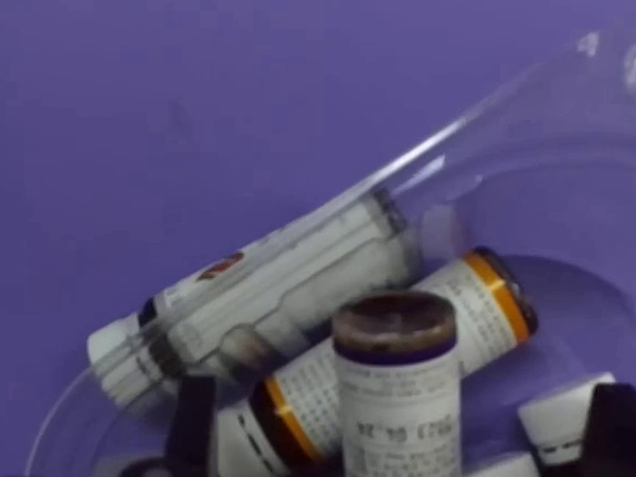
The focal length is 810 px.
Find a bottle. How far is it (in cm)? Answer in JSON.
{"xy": [392, 329], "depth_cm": 15.2}
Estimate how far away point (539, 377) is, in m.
0.19
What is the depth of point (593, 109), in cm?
14.0
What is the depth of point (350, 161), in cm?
20.4
